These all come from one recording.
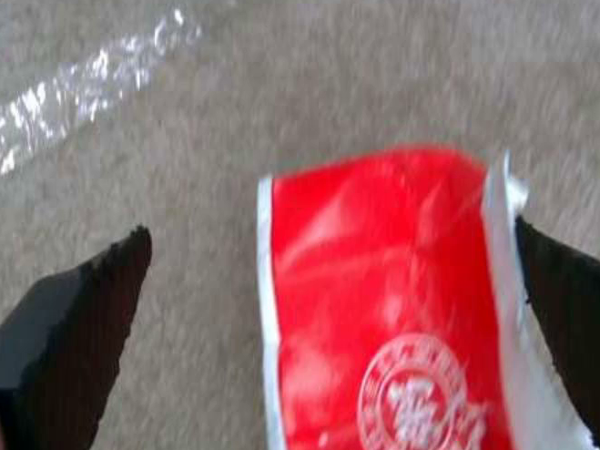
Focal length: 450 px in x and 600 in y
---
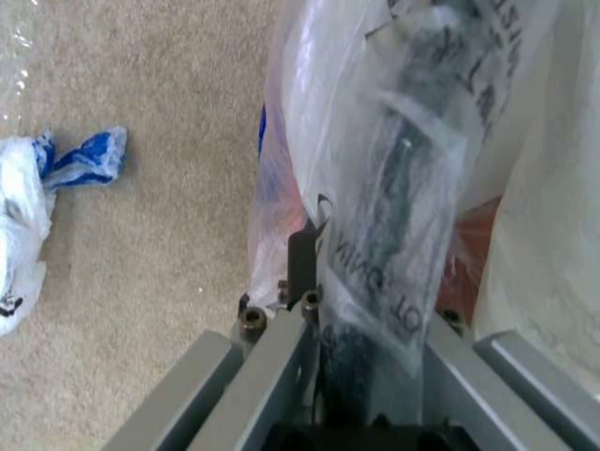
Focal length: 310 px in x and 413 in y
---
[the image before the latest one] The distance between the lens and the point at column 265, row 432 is 17.5 cm.
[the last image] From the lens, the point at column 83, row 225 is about 31.9 cm away.
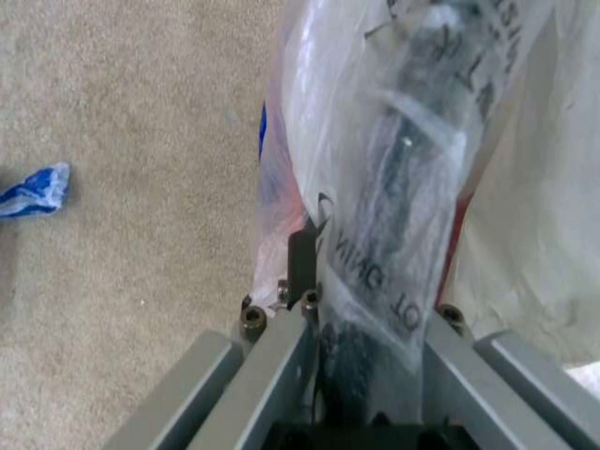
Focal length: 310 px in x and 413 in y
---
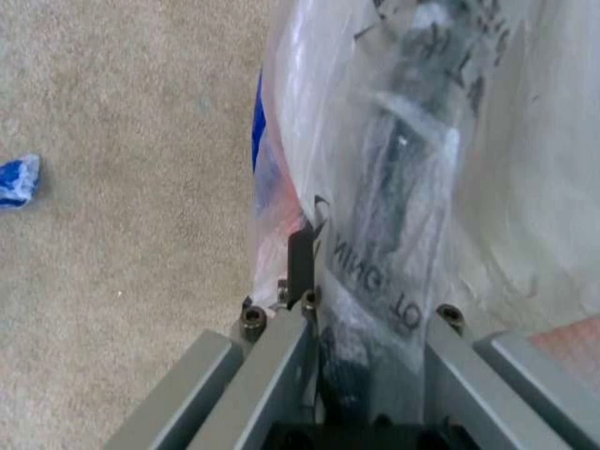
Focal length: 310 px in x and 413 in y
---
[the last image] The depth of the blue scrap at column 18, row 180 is 32.2 cm.
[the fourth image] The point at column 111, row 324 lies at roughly 37.5 cm from the camera.
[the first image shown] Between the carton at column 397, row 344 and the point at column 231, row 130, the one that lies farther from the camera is the point at column 231, row 130.
